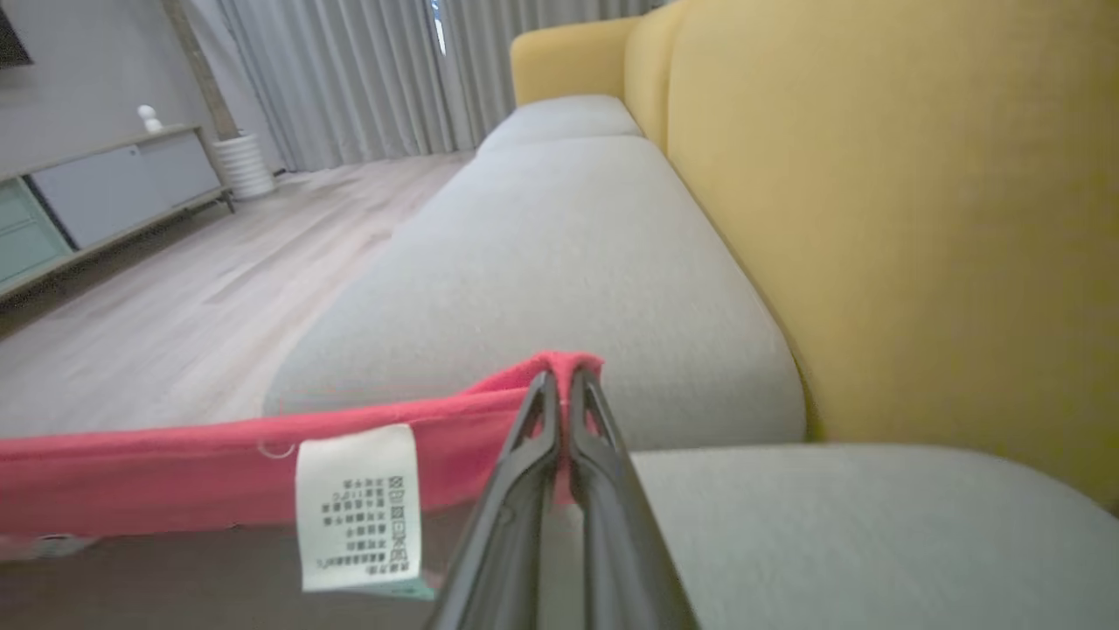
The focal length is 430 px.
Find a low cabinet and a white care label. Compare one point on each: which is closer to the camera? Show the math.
Low cabinet: at (104, 193), depth ≈ 174.0 cm
White care label: at (358, 504), depth ≈ 9.5 cm
Compare the depths: 9.5 < 174.0
Answer: white care label
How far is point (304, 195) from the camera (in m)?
2.618
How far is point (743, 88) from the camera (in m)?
0.578
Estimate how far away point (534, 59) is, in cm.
212.6
